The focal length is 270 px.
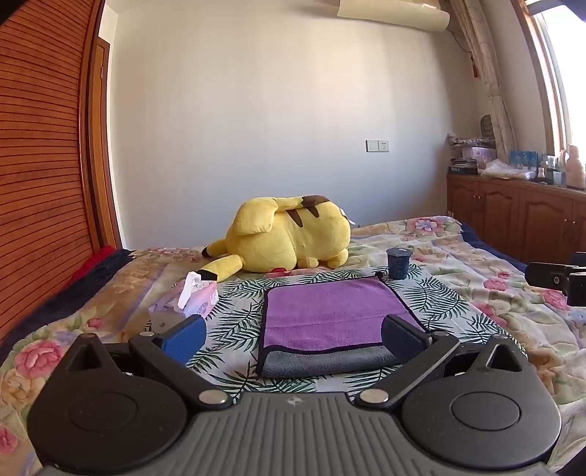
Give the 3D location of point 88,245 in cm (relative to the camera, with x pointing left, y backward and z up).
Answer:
(74.9, -77.4, 2.9)

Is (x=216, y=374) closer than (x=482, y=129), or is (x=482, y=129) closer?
(x=216, y=374)

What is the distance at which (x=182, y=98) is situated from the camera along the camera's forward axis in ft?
5.112

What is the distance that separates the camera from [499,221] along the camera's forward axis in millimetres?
1317

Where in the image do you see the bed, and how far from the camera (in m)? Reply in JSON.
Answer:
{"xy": [476, 263], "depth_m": 0.743}

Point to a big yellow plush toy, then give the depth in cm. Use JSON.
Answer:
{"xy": [289, 234], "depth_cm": 82.3}

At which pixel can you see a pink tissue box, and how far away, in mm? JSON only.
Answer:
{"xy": [193, 299], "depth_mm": 502}

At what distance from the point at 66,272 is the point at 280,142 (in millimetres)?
1485

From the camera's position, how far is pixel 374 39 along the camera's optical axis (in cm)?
149.8

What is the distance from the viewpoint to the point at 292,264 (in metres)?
0.824

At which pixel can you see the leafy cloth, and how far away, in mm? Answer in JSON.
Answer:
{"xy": [238, 322], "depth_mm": 518}

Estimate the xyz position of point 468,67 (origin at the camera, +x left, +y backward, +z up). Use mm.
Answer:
(-1465, -1545, 1582)

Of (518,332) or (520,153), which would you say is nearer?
(518,332)

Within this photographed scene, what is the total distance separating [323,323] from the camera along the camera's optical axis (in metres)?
0.493

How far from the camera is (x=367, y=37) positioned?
4.901 feet

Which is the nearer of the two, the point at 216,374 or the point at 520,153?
the point at 216,374

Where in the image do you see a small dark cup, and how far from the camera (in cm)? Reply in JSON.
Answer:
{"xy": [399, 261], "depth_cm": 64.4}

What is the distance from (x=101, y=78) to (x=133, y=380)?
7.533 feet

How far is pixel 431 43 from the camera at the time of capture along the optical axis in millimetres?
1493

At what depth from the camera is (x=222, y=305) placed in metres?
0.592

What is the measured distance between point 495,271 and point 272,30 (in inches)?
77.72

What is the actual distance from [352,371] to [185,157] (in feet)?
5.836
